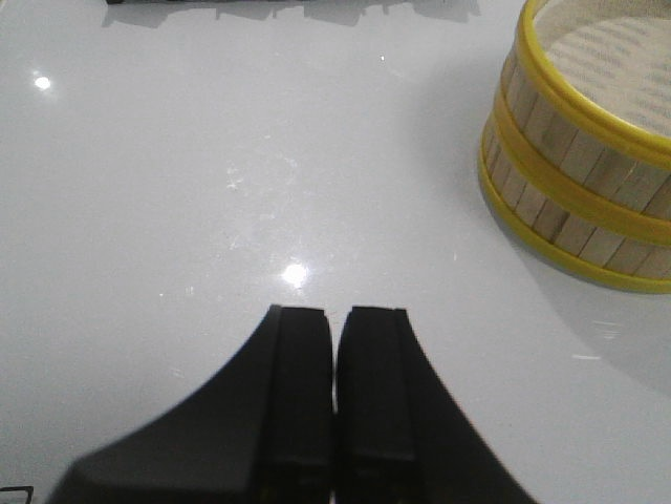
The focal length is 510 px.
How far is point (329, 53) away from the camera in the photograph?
52.5cm

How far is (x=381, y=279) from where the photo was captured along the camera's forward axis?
0.367m

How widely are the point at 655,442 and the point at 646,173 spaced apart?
0.513ft

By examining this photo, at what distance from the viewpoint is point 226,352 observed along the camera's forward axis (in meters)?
0.335

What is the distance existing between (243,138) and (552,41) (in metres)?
0.254

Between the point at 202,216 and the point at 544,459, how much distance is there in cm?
28.4

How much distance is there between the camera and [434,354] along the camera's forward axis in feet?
1.098

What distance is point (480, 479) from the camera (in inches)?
2.69

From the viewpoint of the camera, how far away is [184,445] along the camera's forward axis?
6.9cm

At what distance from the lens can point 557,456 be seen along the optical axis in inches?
11.73

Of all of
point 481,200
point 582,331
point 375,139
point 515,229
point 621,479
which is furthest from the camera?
point 375,139

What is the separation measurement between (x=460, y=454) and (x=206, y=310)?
0.302m

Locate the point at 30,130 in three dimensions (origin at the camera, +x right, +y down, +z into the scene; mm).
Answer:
(-272, -87, 462)

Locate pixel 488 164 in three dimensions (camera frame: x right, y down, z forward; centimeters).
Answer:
(11.9, -5.0, 40.3)

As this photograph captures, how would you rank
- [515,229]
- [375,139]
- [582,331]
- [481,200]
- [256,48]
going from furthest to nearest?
[256,48] > [375,139] > [481,200] > [515,229] > [582,331]

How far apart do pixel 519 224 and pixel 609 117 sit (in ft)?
0.382

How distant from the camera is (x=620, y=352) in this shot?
334mm

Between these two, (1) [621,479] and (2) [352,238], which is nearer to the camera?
(1) [621,479]

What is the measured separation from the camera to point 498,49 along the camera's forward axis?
1.721 feet

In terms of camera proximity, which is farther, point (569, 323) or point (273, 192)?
point (273, 192)

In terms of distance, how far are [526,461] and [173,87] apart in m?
0.426

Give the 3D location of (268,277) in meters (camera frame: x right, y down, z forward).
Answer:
(-0.048, 0.035, 0.369)

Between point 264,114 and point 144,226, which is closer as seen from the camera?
point 144,226
